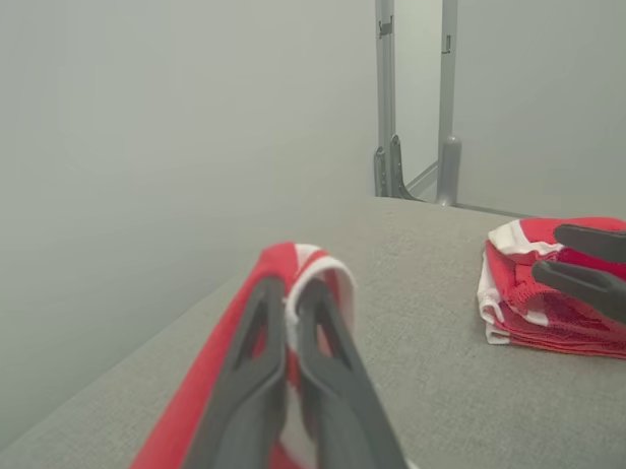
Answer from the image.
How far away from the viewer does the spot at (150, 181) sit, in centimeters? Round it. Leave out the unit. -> 71
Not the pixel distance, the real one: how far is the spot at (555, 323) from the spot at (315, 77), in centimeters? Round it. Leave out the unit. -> 68
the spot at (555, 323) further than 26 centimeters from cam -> yes
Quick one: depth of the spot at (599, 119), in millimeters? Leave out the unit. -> 859
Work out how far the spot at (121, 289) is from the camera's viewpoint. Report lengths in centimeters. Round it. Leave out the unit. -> 72
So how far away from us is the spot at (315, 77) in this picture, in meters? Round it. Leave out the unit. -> 0.94
